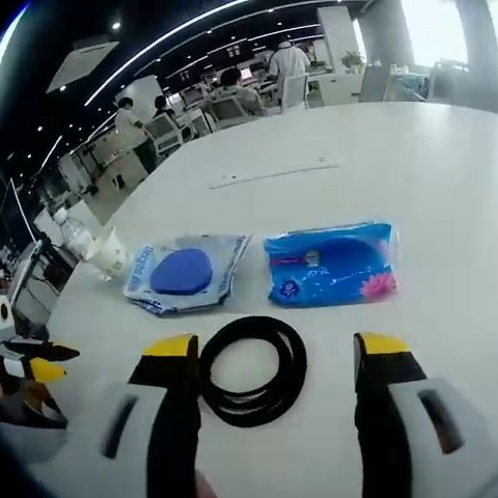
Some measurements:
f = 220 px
Would denying that the blue tissue pack is to the right of the blue disc be a mistake?
Yes

Would a person facing the camera see the blue disc to the right of the blue tissue pack?
Yes

